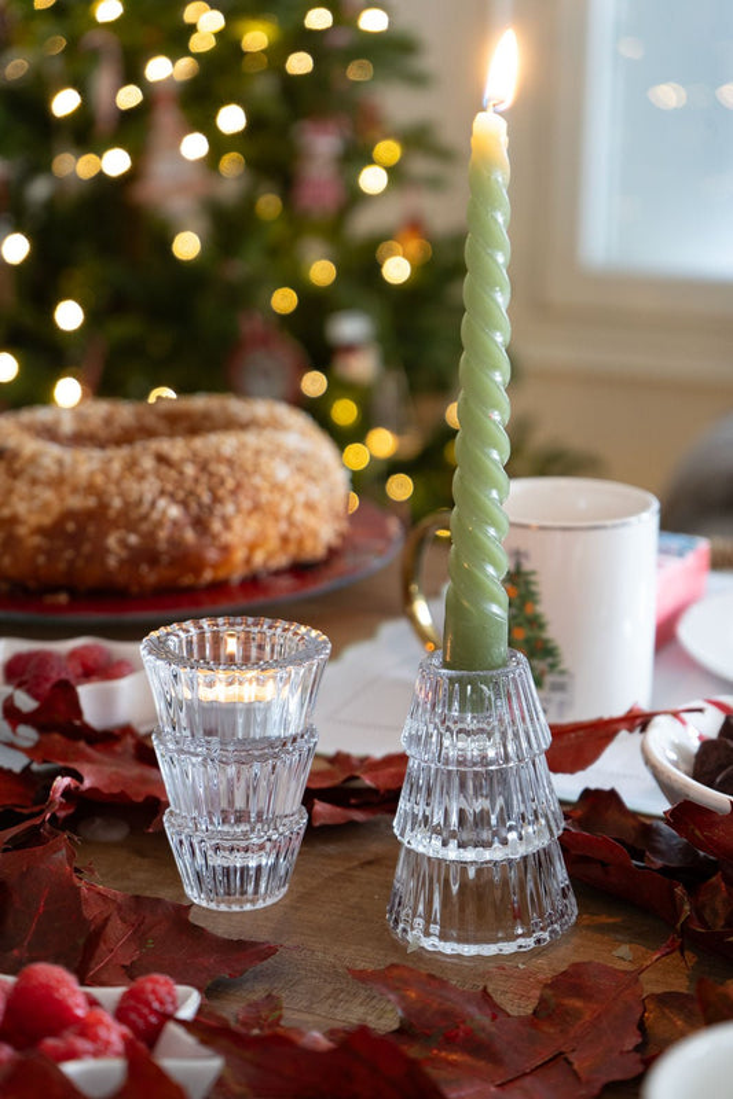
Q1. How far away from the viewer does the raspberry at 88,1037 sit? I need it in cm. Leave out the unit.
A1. 60.9

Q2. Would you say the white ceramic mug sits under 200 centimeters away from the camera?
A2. yes

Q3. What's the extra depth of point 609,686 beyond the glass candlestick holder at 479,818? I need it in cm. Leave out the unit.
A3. 20.9

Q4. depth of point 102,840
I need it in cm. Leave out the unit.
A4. 82.8

